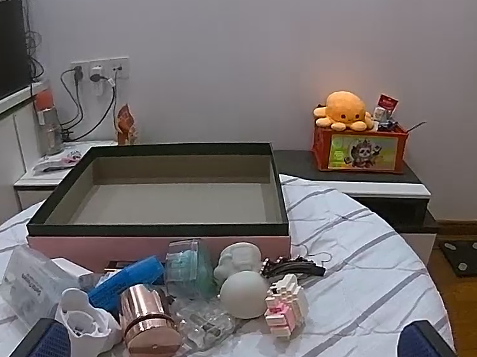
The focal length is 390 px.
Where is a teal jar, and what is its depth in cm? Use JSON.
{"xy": [188, 270], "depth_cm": 34.4}
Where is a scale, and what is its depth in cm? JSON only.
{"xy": [472, 258], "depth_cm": 153.9}
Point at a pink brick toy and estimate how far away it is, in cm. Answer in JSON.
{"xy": [285, 305], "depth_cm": 32.2}
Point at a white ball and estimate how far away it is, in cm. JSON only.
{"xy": [246, 296], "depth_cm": 34.1}
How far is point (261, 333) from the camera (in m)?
0.332
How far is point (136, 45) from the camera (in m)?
1.396
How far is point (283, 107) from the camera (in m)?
1.498
